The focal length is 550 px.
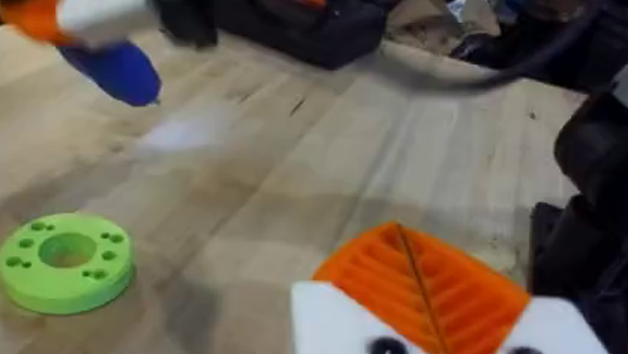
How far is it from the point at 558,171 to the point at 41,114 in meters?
0.57

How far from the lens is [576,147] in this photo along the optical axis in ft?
1.31

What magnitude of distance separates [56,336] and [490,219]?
1.295 ft

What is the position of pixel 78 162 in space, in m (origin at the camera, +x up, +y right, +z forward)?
(0.013, -0.215, 0.485)

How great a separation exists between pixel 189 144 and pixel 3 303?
25.4 centimetres

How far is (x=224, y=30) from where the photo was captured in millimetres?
844

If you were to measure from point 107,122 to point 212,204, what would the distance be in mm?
173

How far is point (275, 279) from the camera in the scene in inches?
16.02

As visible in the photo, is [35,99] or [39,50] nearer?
[35,99]

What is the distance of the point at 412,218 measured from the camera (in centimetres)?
51.2

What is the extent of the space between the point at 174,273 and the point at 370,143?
307 mm

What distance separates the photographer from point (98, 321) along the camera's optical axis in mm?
340

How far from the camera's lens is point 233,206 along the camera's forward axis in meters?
0.47

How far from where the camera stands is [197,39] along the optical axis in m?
0.33

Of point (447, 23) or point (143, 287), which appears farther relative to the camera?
point (447, 23)

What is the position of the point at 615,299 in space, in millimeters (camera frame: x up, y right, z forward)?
(-85, 208, 393)

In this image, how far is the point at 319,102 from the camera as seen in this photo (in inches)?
27.17

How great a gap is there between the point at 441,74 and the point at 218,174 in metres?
0.46

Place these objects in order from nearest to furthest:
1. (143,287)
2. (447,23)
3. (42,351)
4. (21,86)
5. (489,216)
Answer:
(42,351), (143,287), (489,216), (21,86), (447,23)

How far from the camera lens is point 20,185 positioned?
442mm

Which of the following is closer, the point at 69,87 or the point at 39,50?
the point at 69,87

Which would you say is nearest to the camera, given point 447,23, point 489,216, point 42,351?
point 42,351

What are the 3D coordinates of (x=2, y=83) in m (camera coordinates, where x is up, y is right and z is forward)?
(0.104, -0.345, 0.585)
